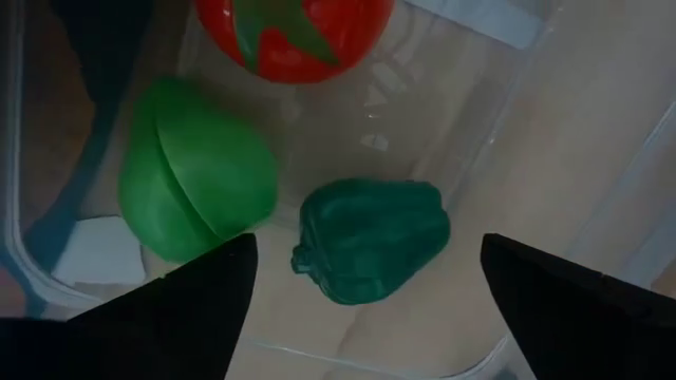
Which object, the dark green pepper located at (370, 240) or the red tomato located at (290, 35), has more distance to the camera? Answer: the dark green pepper
Camera-to-point at (593, 282) range? Answer: 2.8 inches
3 inches — is the point at (576, 86) closer than that to the camera? (Y/N) Answer: N
dist the point at (296, 342) to the red tomato located at (290, 35)? Answer: 6.2 inches
